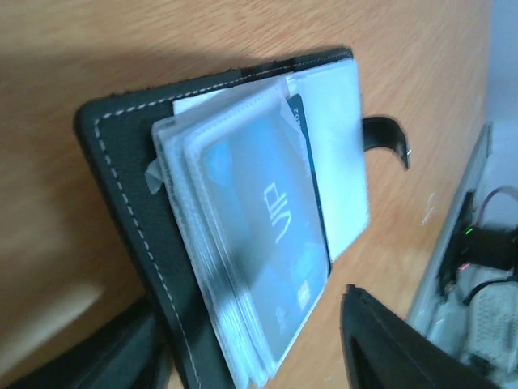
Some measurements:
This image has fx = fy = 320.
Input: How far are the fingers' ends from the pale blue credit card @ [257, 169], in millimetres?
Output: The fingertips are 41 millimetres from the pale blue credit card @ [257, 169].
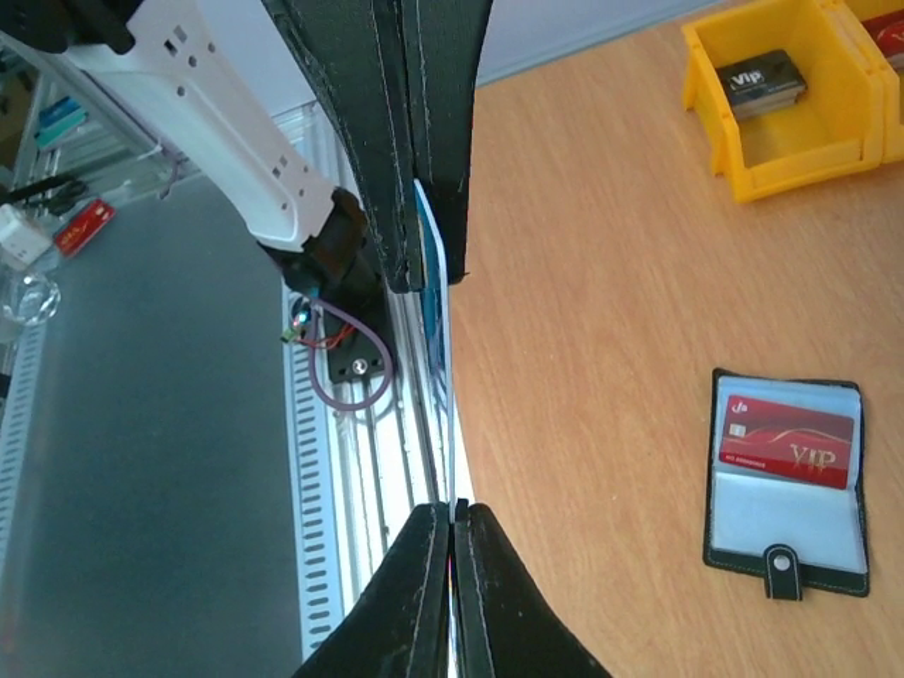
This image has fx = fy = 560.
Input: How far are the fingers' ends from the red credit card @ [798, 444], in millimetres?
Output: The fingertips are 418 millimetres from the red credit card @ [798, 444].
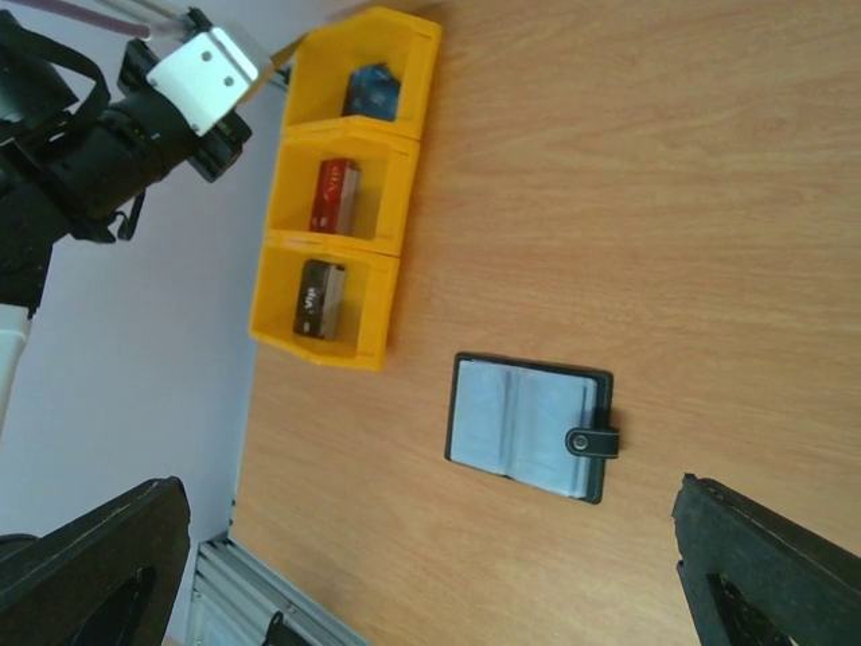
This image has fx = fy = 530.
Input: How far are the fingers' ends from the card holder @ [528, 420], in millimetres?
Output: The fingertips are 372 millimetres from the card holder @ [528, 420].
